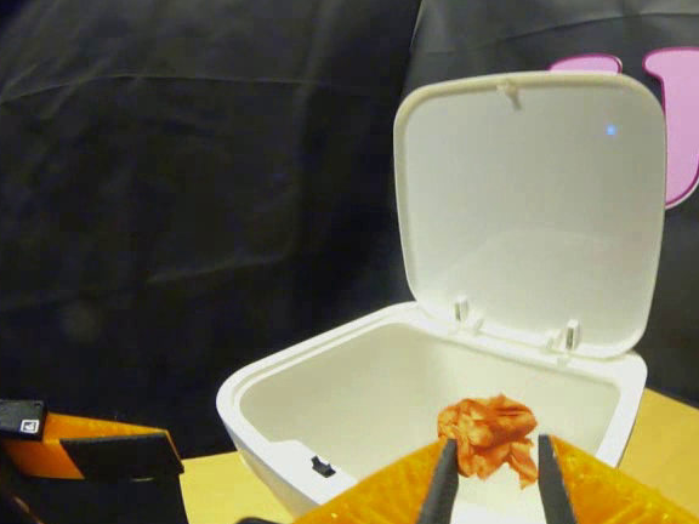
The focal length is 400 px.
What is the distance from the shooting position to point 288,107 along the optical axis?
962 mm

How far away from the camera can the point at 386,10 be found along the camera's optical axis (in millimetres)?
792

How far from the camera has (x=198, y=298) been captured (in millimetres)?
1125

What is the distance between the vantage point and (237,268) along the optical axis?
1163 millimetres

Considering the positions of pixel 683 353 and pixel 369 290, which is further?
pixel 369 290

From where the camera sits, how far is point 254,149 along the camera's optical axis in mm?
1063

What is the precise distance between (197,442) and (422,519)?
1347 millimetres

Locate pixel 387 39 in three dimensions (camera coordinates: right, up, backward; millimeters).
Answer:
(37, 608, -838)

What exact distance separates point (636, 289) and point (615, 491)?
14.5 cm

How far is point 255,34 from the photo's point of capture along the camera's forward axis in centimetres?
100.8

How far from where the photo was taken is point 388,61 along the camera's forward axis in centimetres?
86.3

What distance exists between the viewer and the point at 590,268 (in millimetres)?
194

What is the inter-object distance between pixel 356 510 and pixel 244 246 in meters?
1.109

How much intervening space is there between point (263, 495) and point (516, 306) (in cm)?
41.6

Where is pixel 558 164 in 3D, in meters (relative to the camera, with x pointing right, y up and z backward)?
(0.110, 0.064, -0.192)

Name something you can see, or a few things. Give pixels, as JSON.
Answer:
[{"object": "crumpled orange paper", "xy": [489, 434]}]

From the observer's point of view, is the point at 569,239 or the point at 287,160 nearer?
the point at 569,239

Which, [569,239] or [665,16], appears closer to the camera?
[569,239]
